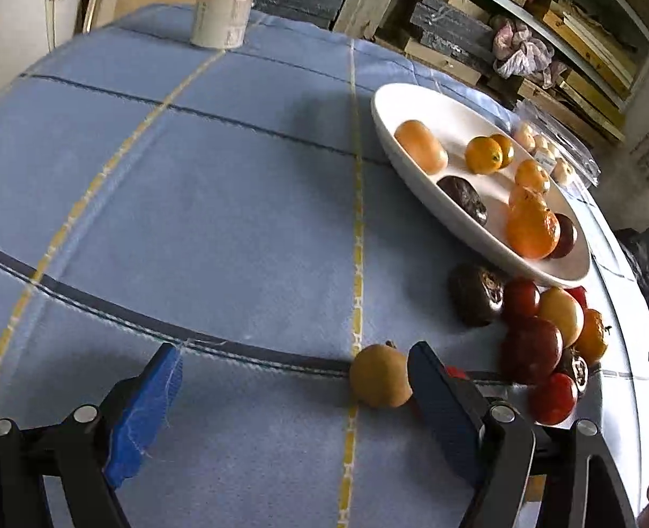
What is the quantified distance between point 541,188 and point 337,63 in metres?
0.295

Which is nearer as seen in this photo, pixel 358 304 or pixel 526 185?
pixel 358 304

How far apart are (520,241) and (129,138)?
29.2cm

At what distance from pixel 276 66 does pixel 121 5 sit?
1163mm

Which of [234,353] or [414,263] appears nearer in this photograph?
[234,353]

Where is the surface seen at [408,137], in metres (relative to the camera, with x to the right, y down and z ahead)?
(0.061, -0.089, 0.217)

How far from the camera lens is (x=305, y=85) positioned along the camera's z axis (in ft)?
0.998

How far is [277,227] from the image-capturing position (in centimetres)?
17.9

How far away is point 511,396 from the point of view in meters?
0.167

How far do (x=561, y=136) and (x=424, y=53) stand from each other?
2.949 feet

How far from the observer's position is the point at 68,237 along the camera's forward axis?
12.9cm

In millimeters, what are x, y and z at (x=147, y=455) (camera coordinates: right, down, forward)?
(-64, 72, 95)

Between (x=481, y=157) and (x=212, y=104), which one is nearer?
(x=212, y=104)

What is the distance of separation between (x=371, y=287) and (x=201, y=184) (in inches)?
4.46

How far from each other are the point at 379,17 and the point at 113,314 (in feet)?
4.571

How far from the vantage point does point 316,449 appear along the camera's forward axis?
11.9cm

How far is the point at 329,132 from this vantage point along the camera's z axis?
258 millimetres

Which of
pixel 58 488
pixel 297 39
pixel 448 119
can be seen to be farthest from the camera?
pixel 297 39

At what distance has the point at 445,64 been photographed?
3.668 ft

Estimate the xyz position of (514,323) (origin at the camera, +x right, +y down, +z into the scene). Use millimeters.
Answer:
(121, 37, 182)

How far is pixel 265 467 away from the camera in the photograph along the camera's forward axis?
0.108m

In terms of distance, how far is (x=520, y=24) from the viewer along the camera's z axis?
0.942 metres

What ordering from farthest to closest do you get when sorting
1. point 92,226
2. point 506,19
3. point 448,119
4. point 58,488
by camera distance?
1. point 506,19
2. point 448,119
3. point 92,226
4. point 58,488
